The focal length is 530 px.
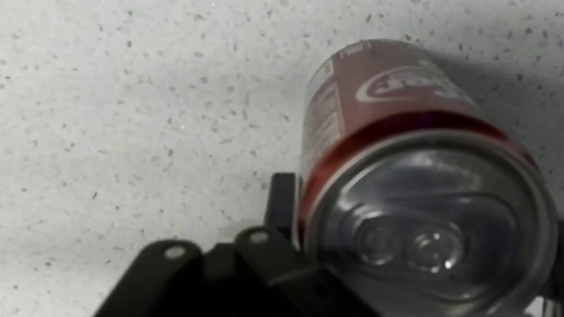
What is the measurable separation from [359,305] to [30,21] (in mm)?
175

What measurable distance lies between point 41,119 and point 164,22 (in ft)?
0.22

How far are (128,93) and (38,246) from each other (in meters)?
0.09

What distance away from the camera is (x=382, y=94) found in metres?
0.14

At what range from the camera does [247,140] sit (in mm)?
217

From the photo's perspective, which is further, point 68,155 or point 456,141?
point 68,155

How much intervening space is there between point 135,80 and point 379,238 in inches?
4.99

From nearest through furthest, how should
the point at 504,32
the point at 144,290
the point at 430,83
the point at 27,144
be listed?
the point at 144,290 < the point at 430,83 < the point at 504,32 < the point at 27,144

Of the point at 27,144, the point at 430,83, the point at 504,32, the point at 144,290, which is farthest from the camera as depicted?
the point at 27,144

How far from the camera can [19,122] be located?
219 millimetres

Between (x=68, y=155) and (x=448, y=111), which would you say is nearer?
(x=448, y=111)

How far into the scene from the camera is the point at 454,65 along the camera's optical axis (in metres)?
0.20

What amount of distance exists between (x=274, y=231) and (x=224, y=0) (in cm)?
10.5

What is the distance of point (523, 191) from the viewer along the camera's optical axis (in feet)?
0.39

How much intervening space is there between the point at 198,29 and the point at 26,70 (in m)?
0.07

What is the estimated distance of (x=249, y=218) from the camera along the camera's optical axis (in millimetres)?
230

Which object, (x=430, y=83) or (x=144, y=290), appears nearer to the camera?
(x=144, y=290)

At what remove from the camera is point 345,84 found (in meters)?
0.16

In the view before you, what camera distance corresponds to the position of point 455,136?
0.12 metres

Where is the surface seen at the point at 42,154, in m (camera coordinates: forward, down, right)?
(0.224, -0.002, -0.100)

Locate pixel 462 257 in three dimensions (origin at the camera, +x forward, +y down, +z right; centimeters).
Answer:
(12.6, 2.4, 4.3)

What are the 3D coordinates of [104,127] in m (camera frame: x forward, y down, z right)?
(0.218, -0.013, -0.073)

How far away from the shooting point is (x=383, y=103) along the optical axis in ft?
0.43
